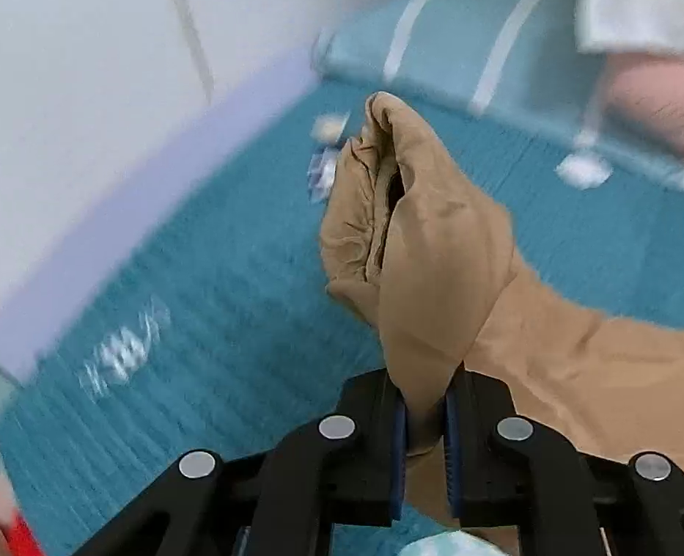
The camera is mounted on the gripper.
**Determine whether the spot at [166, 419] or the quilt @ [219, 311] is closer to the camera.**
Looks like the spot at [166, 419].

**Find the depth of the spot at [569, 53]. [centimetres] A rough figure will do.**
Roughly 34 cm.

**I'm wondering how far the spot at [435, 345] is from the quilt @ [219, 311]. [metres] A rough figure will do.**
My estimate is 0.26 m.

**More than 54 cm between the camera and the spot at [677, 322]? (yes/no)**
No

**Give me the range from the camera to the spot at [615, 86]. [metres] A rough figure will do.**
Approximately 0.28 m.

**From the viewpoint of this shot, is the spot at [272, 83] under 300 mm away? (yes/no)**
No

